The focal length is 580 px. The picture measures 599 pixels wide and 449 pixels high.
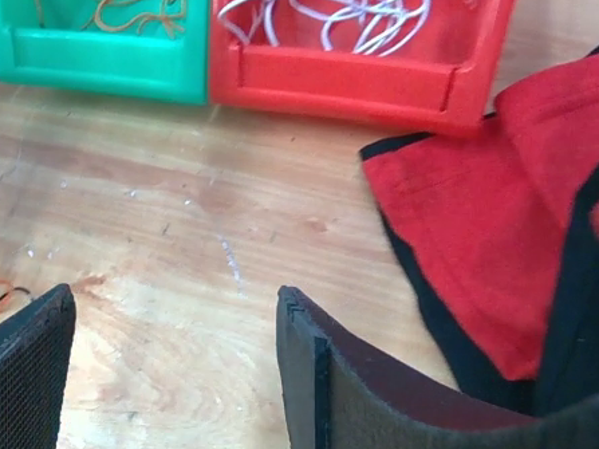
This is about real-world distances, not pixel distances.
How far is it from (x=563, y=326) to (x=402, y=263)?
2.62 inches

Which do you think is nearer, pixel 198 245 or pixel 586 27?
pixel 198 245

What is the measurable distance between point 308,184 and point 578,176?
109 mm

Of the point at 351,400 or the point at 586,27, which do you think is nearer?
the point at 351,400

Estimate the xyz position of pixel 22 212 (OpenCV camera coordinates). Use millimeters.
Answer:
(-144, -6, 281)

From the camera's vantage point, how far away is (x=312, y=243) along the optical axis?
26.6cm

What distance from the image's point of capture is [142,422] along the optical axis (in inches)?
9.17

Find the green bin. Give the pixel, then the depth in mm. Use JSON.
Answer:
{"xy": [94, 56], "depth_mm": 271}

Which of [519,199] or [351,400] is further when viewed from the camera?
[519,199]

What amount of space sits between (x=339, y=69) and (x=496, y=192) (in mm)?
84

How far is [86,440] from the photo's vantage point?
0.755 ft

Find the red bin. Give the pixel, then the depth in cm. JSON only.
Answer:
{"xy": [347, 83], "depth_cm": 25.7}

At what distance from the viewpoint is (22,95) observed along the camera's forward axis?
31.5 cm

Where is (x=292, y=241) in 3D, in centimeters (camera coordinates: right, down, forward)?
(-0.4, 0.8, 26.7)

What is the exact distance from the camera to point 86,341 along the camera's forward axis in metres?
0.249

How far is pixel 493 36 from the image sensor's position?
0.238m

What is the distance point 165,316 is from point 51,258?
68 mm

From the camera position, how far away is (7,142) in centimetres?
30.1

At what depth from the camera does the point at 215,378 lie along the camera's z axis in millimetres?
240
